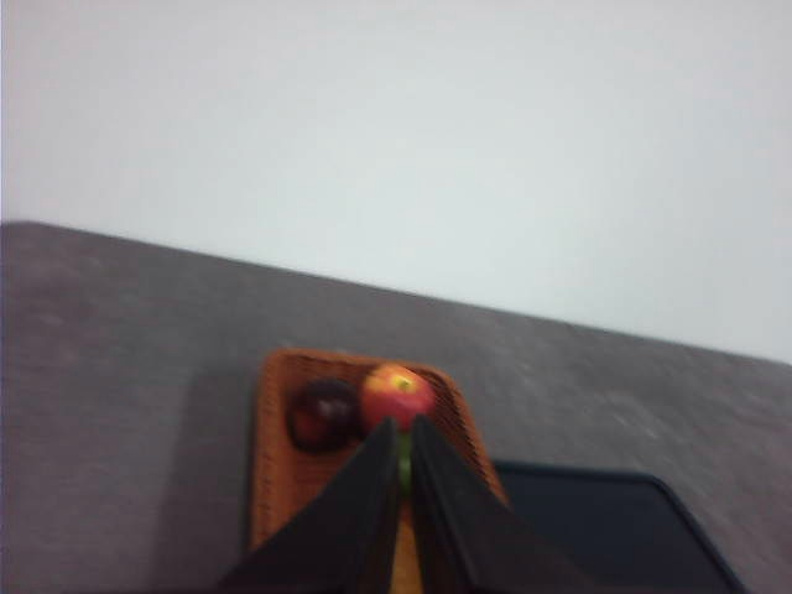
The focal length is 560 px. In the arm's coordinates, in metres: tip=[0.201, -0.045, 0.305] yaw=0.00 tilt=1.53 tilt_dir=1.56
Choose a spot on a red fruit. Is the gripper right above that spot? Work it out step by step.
Red fruit: pixel (397, 392)
Going straight down, the gripper lands: below the image
Offset right in the image ≈ 0.045 m
Offset up in the image ≈ 0.327 m
Image right, in the arm's axes = (cos(yaw), sin(yaw)) = (cos(0.00), sin(0.00)) = (1.000, 0.000)
Image up, in the arm's axes = (-sin(yaw), cos(yaw)) = (0.000, 1.000)
Move = offset right · image right + offset up · image up = 0.045 · (1.000, 0.000) + 0.327 · (0.000, 1.000) = (0.045, 0.327) m
Goal = tip + move = (0.201, -0.045) + (0.045, 0.327) = (0.246, 0.282) m
Length of the move = √(0.045² + 0.327²) = 0.330 m
Lined up (within 0.02 m)? 0.330 ≥ 0.02, so no
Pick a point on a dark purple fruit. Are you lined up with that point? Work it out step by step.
Dark purple fruit: pixel (323, 415)
Going straight down, the gripper lands: below the image
Offset right in the image ≈ -0.014 m
Offset up in the image ≈ 0.299 m
Image right, in the arm's axes = (cos(yaw), sin(yaw)) = (cos(0.00), sin(0.00)) = (1.000, 0.000)
Image up, in the arm's axes = (-sin(yaw), cos(yaw)) = (0.000, 1.000)
Move = offset right · image right + offset up · image up = -0.014 · (1.000, 0.000) + 0.299 · (0.000, 1.000) = (-0.014, 0.299) m
Goal = tip + move = (0.201, -0.045) + (-0.014, 0.299) = (0.187, 0.254) m
Length of the move = √((-0.014)² + 0.299²) = 0.299 m
Lined up (within 0.02 m)? 0.299 ≥ 0.02, so no
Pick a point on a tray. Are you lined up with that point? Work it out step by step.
Tray: pixel (290, 477)
Going straight down, the gripper lands: below the image
Offset right in the image ≈ -0.028 m
Offset up in the image ≈ 0.270 m
Image right, in the arm's axes = (cos(yaw), sin(yaw)) = (cos(0.00), sin(0.00)) = (1.000, 0.000)
Image up, in the arm's axes = (-sin(yaw), cos(yaw)) = (0.000, 1.000)
Move = offset right · image right + offset up · image up = -0.028 · (1.000, 0.000) + 0.270 · (0.000, 1.000) = (-0.028, 0.270) m
Goal = tip + move = (0.201, -0.045) + (-0.028, 0.270) = (0.173, 0.225) m
Length of the move = √((-0.028)² + 0.270²) = 0.271 m
Lined up (within 0.02 m)? 0.271 ≥ 0.02, so no
